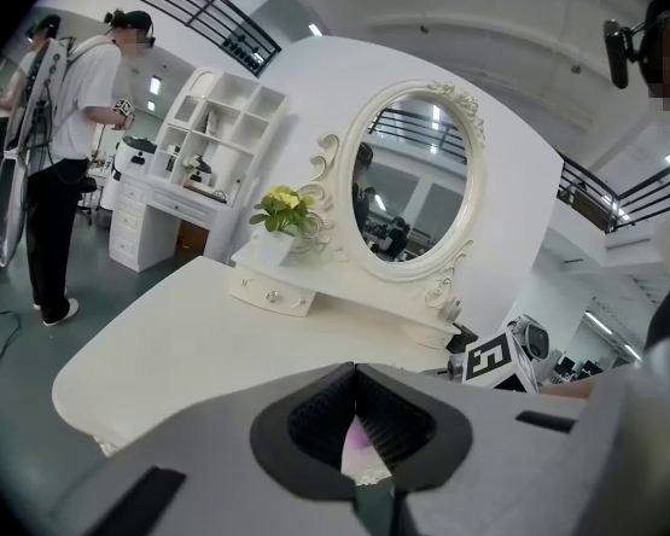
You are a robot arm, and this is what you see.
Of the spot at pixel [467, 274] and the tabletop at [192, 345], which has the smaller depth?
tabletop at [192, 345]

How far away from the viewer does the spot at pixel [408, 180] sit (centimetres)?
272.4

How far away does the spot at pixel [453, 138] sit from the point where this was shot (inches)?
97.9

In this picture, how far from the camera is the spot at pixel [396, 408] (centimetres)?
6.5

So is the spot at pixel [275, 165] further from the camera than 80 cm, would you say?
yes

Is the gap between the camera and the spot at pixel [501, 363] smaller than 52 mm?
no

